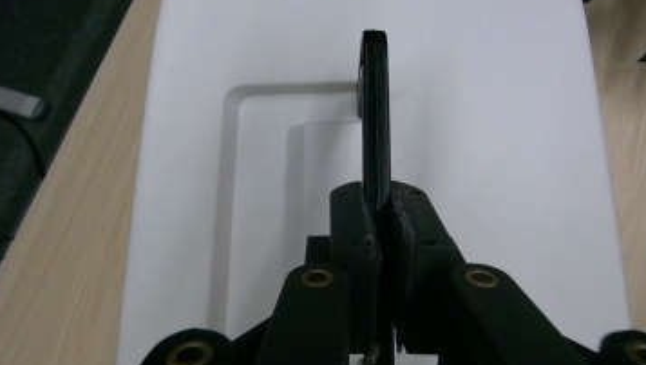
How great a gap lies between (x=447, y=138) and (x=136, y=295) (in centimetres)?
11.5

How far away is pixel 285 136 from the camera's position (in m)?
0.15

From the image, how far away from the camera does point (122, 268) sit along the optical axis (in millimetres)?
376

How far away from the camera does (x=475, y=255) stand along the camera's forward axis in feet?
0.39

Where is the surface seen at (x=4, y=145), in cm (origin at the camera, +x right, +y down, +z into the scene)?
(-99.6, -11.6, 126.9)

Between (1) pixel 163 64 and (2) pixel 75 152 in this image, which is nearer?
(1) pixel 163 64

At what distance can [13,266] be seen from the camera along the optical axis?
0.40 meters

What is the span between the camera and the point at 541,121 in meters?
0.13

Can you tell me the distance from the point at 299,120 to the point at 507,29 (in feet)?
0.28

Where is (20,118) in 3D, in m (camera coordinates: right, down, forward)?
(-0.959, -0.204, 1.287)

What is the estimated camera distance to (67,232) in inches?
15.57

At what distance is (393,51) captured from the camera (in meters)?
0.15

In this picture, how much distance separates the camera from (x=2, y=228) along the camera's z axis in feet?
3.92

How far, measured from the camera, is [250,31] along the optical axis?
0.527ft

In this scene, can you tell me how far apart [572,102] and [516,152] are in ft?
0.09

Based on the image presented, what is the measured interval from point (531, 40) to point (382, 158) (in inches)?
3.51

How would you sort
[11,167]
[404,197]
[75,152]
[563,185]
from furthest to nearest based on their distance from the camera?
[11,167] > [75,152] > [563,185] > [404,197]

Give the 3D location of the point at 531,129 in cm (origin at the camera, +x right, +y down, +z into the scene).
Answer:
(7.1, -1.8, 13.1)

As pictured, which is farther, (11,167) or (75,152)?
(11,167)

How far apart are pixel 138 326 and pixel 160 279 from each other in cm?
1.5

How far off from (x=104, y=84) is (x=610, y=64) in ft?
1.67

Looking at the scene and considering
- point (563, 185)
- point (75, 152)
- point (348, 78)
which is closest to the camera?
point (563, 185)

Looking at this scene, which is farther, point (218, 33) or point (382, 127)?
point (218, 33)
